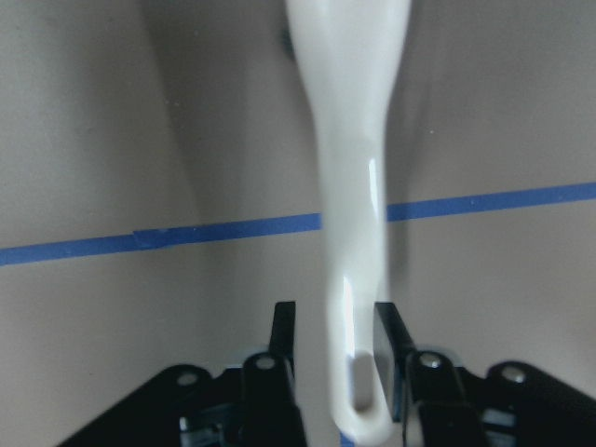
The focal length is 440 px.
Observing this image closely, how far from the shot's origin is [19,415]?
274 mm

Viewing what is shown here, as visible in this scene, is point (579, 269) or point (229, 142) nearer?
point (229, 142)

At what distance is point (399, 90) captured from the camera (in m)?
0.196

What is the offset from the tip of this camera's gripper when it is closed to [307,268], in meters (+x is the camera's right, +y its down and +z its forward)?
(-0.010, -0.013, 0.079)

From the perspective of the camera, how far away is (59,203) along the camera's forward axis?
0.209m

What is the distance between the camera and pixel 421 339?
0.268 metres

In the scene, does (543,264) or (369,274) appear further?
(543,264)

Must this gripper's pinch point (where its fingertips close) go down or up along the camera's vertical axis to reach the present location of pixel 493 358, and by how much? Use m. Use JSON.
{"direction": "down", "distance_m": 0.050}

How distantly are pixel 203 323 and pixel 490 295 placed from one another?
0.168 meters

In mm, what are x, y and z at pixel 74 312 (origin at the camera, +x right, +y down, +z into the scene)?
(-127, 50, 240)

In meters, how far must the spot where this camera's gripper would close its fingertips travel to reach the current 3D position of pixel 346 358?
0.011

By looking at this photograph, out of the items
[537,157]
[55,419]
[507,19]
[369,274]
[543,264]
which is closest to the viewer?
[369,274]

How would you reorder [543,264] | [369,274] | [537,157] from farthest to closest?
[543,264], [537,157], [369,274]

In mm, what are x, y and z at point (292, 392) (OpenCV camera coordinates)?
(-3, 41, 104)

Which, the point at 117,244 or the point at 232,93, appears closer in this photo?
the point at 232,93

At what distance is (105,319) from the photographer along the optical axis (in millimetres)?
244

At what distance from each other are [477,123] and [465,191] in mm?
35

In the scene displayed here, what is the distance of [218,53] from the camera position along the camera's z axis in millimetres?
183

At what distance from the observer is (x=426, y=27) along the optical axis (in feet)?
0.604

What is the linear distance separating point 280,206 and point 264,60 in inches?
2.73

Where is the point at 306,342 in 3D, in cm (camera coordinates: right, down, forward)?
(0.1, 7.2, 26.3)

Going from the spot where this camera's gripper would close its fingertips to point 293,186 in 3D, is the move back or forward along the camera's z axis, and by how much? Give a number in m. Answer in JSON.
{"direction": "forward", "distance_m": 0.055}

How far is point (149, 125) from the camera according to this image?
19.5cm

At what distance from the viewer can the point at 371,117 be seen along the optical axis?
0.141 metres

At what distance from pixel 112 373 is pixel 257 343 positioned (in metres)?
0.090

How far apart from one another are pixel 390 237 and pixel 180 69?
5.19 inches

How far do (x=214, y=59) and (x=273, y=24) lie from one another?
0.028 m
